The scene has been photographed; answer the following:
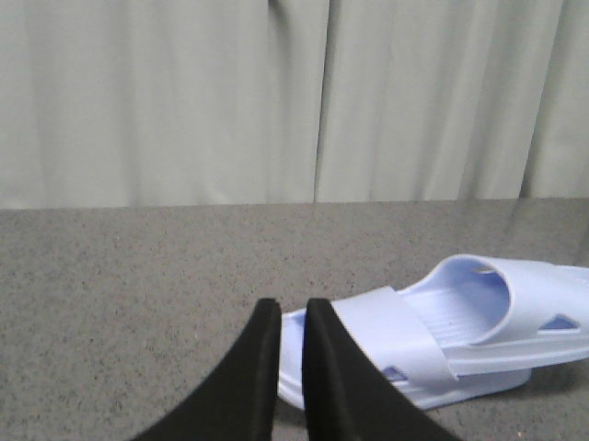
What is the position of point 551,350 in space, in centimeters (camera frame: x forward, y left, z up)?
(31.5, -17.6, -10.2)

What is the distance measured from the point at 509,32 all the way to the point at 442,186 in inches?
9.79

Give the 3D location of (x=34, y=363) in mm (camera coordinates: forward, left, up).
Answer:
(335, 190, -118)

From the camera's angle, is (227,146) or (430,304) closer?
(430,304)

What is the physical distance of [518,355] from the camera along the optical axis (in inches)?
12.28

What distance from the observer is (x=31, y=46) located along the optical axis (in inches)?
19.03

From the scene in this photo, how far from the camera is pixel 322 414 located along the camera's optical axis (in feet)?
0.261

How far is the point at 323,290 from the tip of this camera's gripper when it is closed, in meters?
0.353

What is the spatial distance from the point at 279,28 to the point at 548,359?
1.501 feet

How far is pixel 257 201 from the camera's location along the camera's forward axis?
0.648 meters

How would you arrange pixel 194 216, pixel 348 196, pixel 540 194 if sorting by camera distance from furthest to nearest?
pixel 540 194 → pixel 348 196 → pixel 194 216

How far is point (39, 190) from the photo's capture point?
547mm

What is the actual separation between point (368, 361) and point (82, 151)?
54.1cm

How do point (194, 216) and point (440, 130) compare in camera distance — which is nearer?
point (194, 216)

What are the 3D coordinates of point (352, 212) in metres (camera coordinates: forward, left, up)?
(0.661, -0.085, -0.015)

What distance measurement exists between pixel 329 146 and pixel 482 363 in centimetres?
39.5

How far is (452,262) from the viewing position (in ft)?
1.240

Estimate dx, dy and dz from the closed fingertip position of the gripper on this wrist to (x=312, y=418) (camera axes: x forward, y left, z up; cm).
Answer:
(-2.3, -0.4, -1.1)

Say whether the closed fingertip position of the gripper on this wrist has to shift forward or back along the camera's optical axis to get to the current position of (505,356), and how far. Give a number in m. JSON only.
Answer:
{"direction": "forward", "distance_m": 0.195}

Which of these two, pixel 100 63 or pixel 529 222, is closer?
pixel 100 63

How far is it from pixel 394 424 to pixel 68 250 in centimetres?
48.3

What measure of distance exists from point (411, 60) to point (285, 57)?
188 mm

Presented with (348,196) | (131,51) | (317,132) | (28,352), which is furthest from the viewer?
(348,196)

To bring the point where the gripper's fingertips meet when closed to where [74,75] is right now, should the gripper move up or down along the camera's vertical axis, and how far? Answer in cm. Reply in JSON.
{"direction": "up", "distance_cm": 17.4}

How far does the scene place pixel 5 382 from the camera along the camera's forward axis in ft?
1.035

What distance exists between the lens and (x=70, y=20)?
0.491m

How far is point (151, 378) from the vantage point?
0.334m
